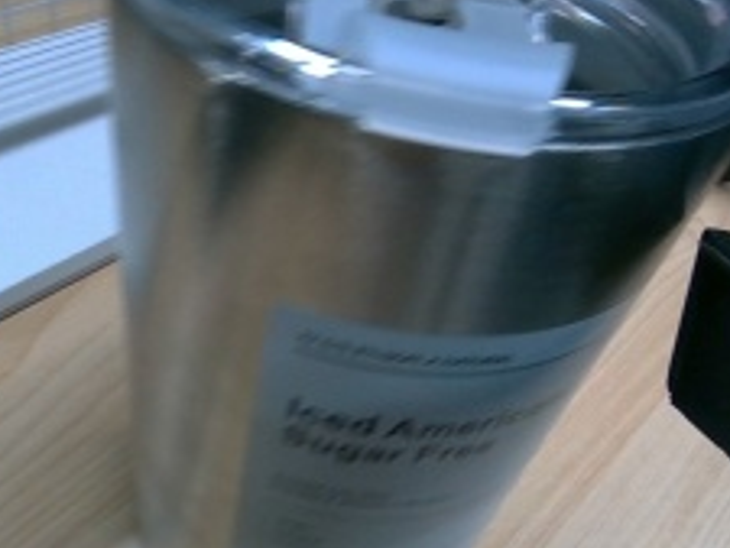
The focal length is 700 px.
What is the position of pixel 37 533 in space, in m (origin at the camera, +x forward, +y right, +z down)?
(0.189, -0.093, 0.074)

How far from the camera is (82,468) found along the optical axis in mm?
206

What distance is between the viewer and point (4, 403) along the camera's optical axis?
214mm

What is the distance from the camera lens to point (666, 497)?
0.804ft

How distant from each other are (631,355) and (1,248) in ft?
0.81

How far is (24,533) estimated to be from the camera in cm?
18.8

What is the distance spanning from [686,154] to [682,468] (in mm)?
201

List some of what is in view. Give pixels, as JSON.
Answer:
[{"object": "steel tumbler", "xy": [400, 283]}]

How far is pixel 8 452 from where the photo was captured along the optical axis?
0.669 feet

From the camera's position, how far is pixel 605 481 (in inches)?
9.65

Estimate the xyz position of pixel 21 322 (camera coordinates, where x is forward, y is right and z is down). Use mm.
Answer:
(237, -123, 17)

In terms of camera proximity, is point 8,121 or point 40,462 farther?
point 8,121

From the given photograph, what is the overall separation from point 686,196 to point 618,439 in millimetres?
188

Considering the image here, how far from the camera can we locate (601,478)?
246 millimetres

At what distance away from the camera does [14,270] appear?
9.48 inches

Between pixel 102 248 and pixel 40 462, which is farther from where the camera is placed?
pixel 102 248

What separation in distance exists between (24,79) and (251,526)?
28.7cm
